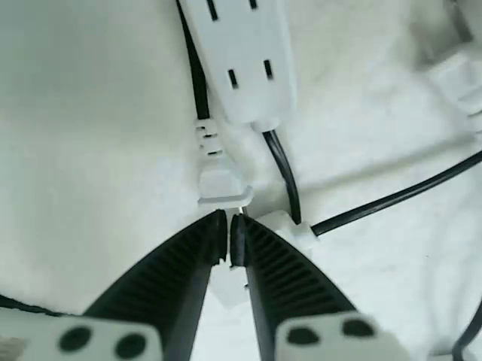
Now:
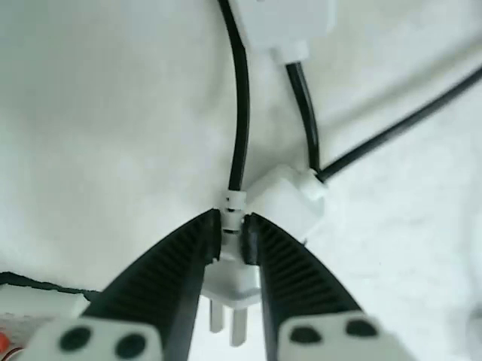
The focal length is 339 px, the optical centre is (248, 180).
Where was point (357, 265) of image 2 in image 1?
hidden
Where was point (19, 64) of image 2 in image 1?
[36, 110]
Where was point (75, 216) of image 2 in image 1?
[71, 247]
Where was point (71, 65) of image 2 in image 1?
[88, 115]
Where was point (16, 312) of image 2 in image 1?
[2, 336]
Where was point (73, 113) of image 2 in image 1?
[83, 157]
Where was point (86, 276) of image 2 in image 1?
[74, 303]
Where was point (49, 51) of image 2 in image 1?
[68, 102]
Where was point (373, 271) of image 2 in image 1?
hidden
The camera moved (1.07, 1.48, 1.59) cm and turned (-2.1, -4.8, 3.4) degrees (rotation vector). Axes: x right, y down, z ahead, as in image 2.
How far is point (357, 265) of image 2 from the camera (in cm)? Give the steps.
Match in image 1: hidden, so can't triangulate
Estimated depth ≈ 16.7 cm
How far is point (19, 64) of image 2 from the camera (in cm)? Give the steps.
Match in image 1: (36, 110)
Lens distortion: small
Without the rotation = (36, 110) rotated by (2.1, 4.8, -3.4) degrees = (68, 112)
Disparity in x = 68 - 19 = 49 px
Pixels from centre = 68 - 248 = -180 px
Depth = (focal length · move right - pixels from centre · move ahead) / disparity = (339 · 1.07 - (-180) · 1.59) / 49 = (362.73 - (-286.2)) / 49 = 648.93 / 49 = 13.2 cm
